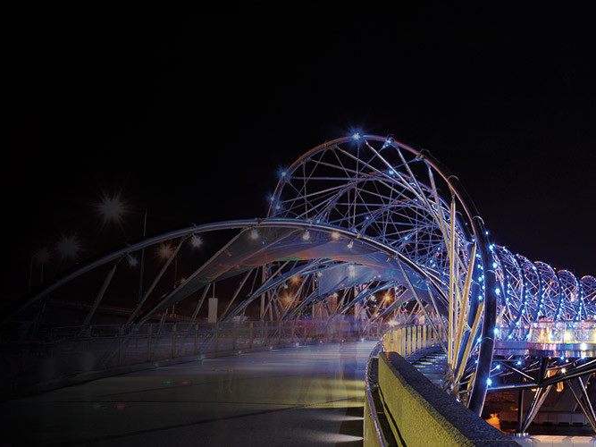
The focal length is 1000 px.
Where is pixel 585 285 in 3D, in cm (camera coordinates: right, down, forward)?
(2029, 438, 6953)

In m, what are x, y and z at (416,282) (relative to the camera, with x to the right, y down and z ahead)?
(7.99, 3.94, 66.72)

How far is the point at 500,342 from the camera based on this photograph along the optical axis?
4894cm

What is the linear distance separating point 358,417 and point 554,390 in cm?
6826

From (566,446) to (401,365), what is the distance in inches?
1857

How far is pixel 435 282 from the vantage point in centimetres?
5498

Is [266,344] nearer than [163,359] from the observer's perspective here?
No

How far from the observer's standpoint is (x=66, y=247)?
1790 inches

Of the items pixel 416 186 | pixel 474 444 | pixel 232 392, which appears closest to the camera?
pixel 474 444

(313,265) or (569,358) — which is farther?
(313,265)

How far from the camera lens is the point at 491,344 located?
3054 cm

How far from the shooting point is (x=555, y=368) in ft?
199

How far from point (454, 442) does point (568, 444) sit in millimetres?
52925

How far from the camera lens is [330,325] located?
59.5 meters

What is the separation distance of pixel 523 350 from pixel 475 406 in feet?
69.9

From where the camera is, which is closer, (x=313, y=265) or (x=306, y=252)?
(x=306, y=252)

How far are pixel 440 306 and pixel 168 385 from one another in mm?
48760

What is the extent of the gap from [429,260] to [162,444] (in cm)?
5560

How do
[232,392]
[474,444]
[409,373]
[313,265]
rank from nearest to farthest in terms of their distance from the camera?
[474,444] < [409,373] < [232,392] < [313,265]

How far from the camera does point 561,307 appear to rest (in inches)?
2350

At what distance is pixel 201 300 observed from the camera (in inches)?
1988

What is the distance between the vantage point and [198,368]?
87.4ft

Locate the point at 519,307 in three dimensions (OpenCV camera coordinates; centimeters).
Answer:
(1130, 426, 5038)
